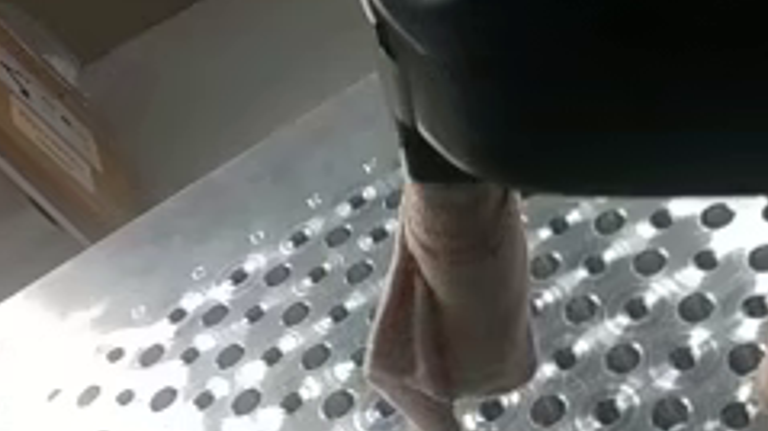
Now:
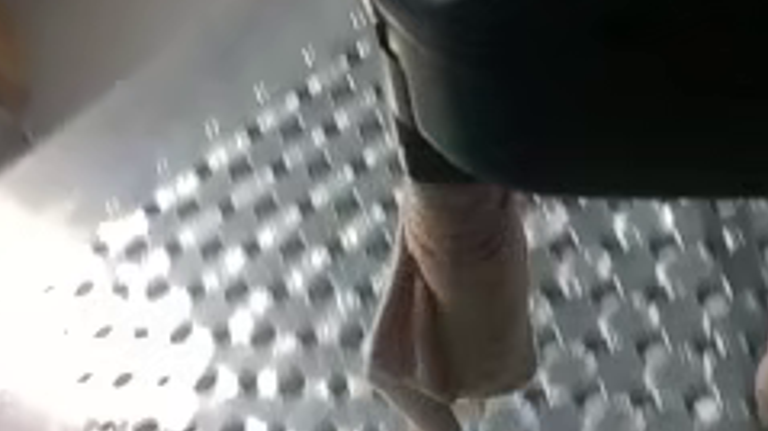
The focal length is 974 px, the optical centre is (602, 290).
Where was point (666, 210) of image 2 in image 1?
[749, 320]
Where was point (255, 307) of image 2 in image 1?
[263, 425]
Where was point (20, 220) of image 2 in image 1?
[46, 323]
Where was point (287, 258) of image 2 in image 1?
[309, 366]
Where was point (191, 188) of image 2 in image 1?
[222, 293]
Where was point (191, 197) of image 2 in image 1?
[219, 302]
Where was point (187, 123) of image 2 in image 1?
[232, 232]
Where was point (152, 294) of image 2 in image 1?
[159, 403]
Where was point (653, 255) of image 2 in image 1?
[730, 371]
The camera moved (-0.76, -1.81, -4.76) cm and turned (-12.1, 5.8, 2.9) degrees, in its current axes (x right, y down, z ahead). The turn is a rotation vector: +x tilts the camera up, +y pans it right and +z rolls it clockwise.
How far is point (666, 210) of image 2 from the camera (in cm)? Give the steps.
Same point in image 1: (749, 320)
Lens distortion: small
With the camera's turn undone = (749, 320) rotated by (12.1, -5.8, -2.9) degrees = (647, 108)
Parallax in y = 108 − 210 = -102 px
Pixels from centre = 108 − 290 = -182 px
Depth = (focal length × move down − pixels from centre × move ahead) ÷ parallax = (974 × (-1.81) − (-182) × (-4.76)) ÷ (-102) = (-1762.94 − 866.32) ÷ (-102) = -2629.26 ÷ (-102) = 25.8 cm
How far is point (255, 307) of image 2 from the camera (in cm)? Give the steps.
Same point in image 1: (263, 425)
Lens distortion: small
With the camera's turn undone = (263, 425) rotated by (12.1, -5.8, -2.9) degrees = (154, 240)
Parallax in x = 154 − 255 = -101 px
Pixels from centre = 154 − 602 = -448 px
Depth = (focal length × move right − pixels from centre × move ahead) ÷ parallax = (974 × (-0.76) − (-448) × (-4.76)) ÷ (-101) = (-740.24 − 2132.48) ÷ (-101) = -2872.72 ÷ (-101) = 28.4 cm
